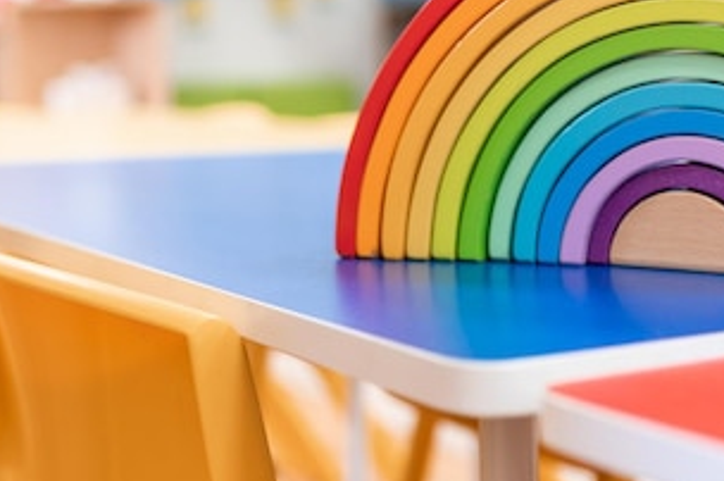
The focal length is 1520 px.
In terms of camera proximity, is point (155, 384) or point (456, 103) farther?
point (456, 103)

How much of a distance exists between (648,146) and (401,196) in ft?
0.56

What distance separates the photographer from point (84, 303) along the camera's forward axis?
861 mm

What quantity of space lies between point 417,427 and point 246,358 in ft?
4.89

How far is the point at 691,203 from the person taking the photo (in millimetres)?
934

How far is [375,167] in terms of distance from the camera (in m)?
1.02

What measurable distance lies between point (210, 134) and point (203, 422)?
1.94 meters

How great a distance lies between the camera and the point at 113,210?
4.49ft

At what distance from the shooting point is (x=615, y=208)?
3.14ft

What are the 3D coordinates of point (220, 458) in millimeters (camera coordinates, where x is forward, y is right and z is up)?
(818, -75, -115)

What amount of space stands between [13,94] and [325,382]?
3572 mm

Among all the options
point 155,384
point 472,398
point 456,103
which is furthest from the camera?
point 456,103

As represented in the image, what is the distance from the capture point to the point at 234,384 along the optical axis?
81 centimetres

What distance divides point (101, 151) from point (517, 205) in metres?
1.35

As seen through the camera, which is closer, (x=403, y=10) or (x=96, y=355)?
(x=96, y=355)

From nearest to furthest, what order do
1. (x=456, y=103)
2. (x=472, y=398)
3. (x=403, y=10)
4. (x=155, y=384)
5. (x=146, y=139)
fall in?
(x=472, y=398) → (x=155, y=384) → (x=456, y=103) → (x=146, y=139) → (x=403, y=10)

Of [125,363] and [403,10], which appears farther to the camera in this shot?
[403,10]

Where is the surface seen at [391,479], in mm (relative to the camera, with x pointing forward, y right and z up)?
(3052, 60, -474)

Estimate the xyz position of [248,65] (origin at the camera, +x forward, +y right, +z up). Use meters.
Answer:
(8.09, -0.60, 0.93)

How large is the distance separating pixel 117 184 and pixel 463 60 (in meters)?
0.71

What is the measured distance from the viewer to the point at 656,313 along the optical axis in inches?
30.7

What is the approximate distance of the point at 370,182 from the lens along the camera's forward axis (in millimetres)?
1024

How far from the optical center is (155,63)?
6568mm
